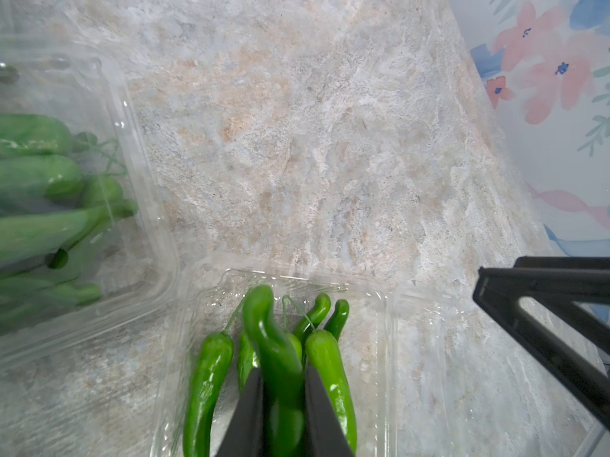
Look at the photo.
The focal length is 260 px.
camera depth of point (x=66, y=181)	12.1 cm.
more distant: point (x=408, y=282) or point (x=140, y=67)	Point (x=408, y=282).
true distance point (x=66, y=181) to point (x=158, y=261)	6.5 cm.
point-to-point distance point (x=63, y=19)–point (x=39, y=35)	2.0 cm.
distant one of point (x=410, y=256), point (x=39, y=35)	Point (x=410, y=256).
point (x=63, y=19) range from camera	16.9 cm.
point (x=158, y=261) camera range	16.4 cm.
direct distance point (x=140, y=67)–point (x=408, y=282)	27.8 cm.
